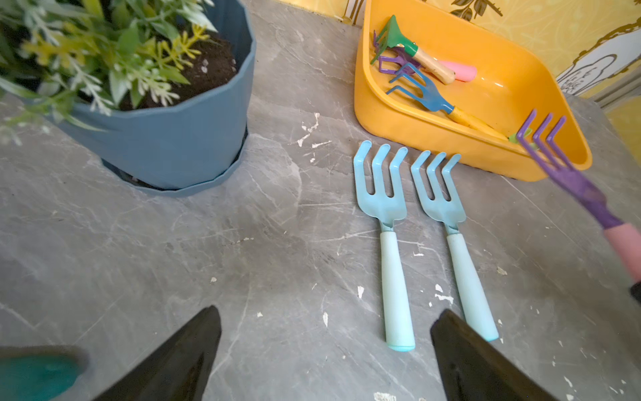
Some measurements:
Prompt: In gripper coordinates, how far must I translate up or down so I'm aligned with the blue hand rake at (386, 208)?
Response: down: 0.05m

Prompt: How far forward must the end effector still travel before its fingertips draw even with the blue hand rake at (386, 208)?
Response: approximately 0.17m

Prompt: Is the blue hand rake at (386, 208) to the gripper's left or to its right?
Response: right

